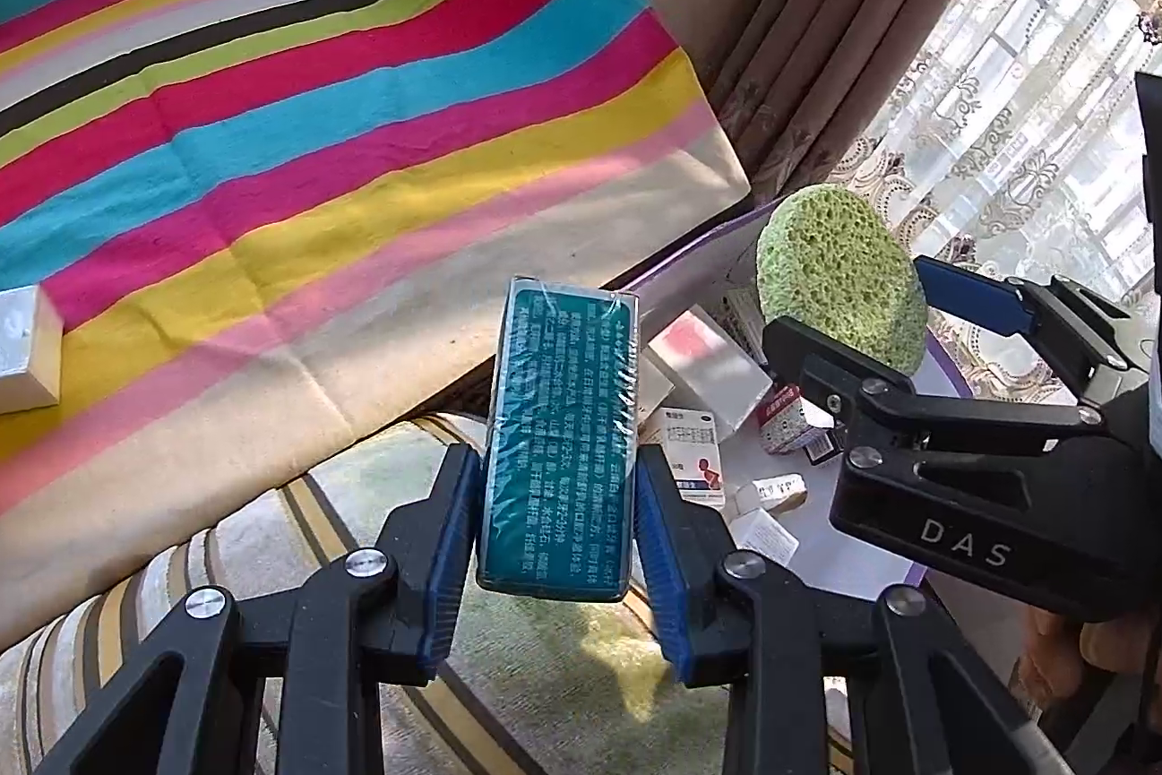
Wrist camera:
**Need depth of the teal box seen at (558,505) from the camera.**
104mm

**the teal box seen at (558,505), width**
30mm

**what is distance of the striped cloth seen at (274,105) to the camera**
314mm

